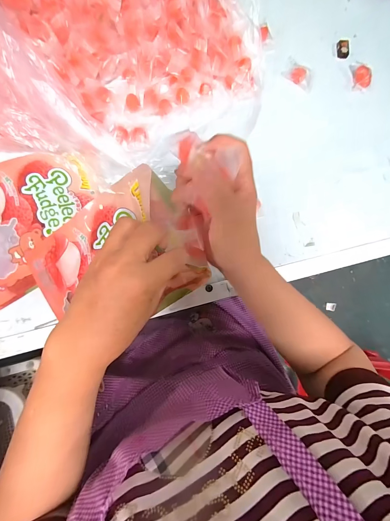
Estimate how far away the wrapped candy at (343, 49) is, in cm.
41.7
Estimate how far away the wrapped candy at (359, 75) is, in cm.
41.2
